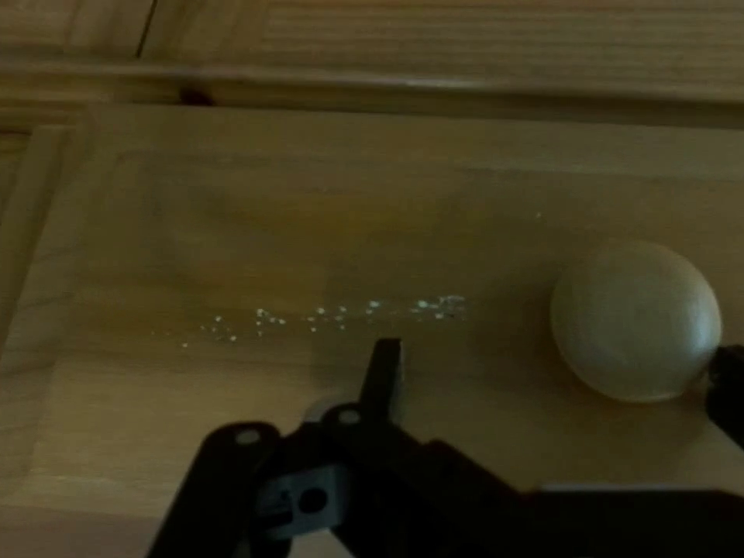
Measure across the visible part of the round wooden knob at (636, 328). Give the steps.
Actual size ≈ 4.4 cm
Endpoints: (636, 242), (636, 403)
Size in the image = 403 - 242 = 161 px
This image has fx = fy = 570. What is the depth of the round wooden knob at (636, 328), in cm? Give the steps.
Distance = focal length * actual size / size in the image = 570 * 4.4 / 161 = 15.6 cm
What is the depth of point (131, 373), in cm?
18.1
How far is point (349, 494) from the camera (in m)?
0.12
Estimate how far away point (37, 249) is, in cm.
20.1
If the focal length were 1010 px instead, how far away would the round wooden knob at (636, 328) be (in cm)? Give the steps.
Distance = focal length * actual size / size in the image = 1010 * 4.4 / 161 = 27.6 cm
